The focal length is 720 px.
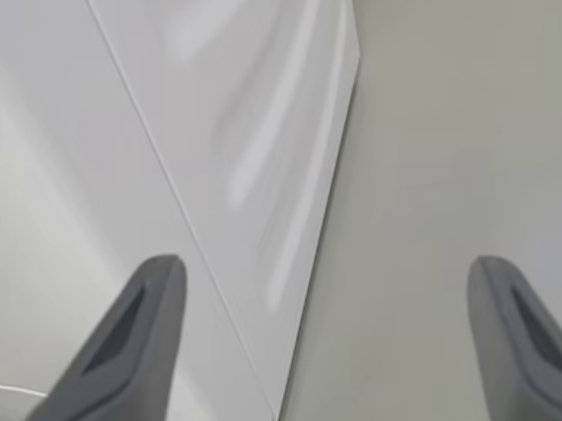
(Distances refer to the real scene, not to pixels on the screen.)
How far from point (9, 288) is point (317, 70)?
29.2 centimetres

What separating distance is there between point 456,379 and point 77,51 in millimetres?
320

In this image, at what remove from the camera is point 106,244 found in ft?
0.821

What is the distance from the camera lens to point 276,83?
41.3 cm

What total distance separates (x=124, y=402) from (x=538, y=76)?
59.8cm

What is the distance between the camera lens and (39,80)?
20.6 centimetres

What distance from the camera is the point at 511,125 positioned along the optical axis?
0.579 metres

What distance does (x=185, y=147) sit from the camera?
299mm

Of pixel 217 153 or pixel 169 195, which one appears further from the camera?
pixel 217 153

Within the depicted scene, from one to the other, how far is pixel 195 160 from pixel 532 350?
23.7 cm

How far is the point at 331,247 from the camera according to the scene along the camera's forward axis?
53.7cm

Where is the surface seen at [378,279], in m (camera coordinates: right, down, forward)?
(0.069, 0.047, 0.508)

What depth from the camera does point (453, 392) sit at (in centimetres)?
44.1

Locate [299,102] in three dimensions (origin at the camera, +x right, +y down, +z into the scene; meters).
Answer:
(0.013, -0.071, 0.465)

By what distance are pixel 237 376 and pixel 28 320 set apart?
0.117 m

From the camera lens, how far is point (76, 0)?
218mm

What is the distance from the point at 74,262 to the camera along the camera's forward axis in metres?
0.258

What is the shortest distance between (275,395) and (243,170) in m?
0.149

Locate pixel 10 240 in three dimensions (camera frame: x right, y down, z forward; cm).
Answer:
(-9.4, 1.0, 25.5)
